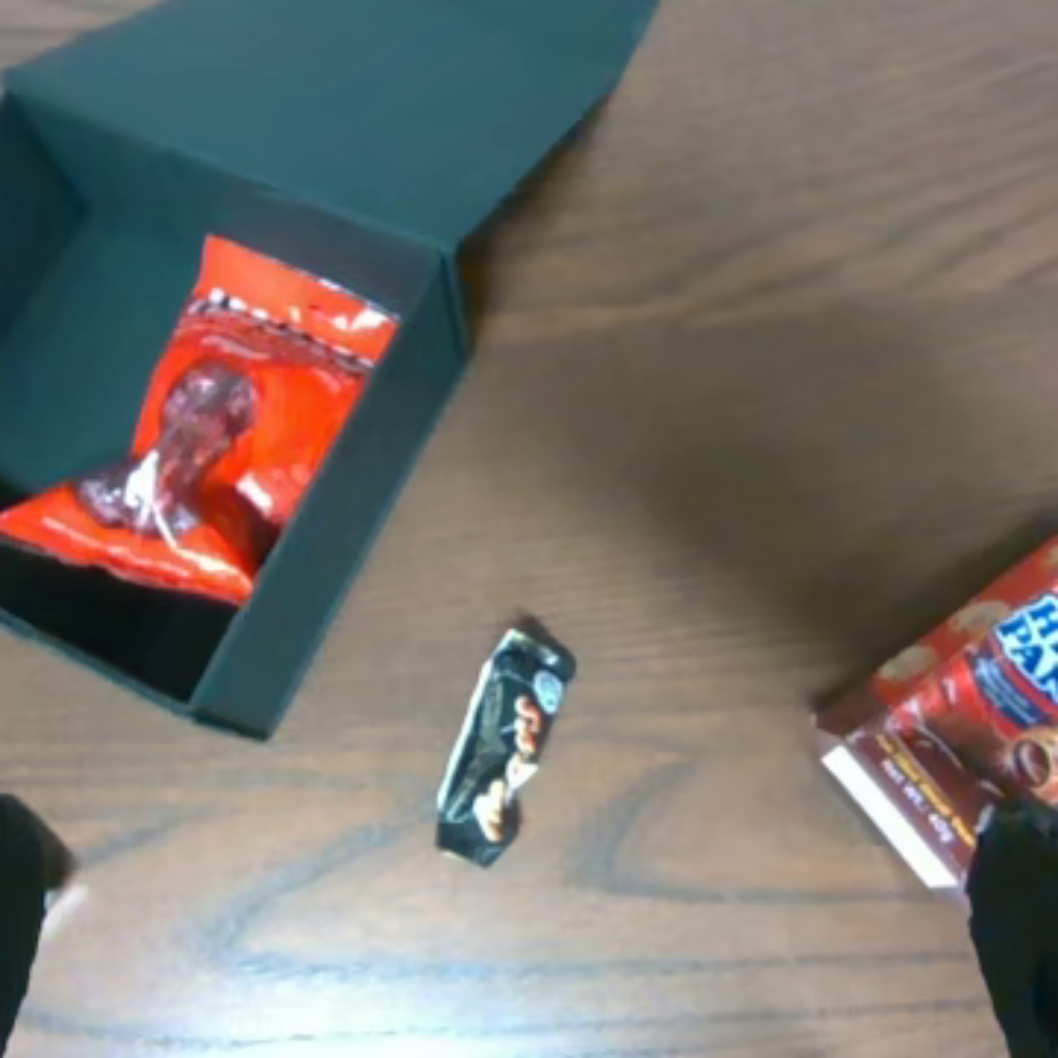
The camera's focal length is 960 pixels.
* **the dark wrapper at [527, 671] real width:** 3cm
